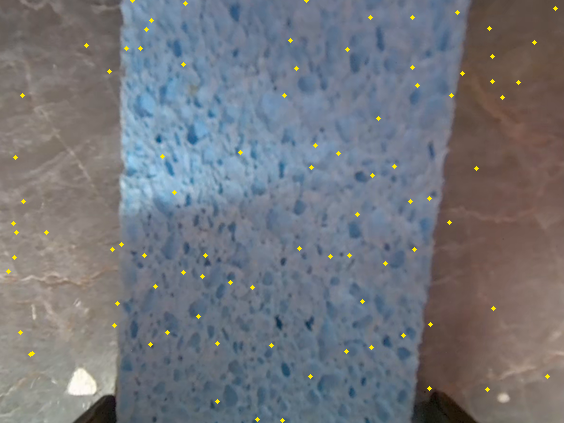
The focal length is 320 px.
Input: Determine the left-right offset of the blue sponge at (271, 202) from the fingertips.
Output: right by 0.1 in
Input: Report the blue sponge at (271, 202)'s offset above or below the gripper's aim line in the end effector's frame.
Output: up by 2.3 in
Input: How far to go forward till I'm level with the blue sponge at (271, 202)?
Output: 0.4 in
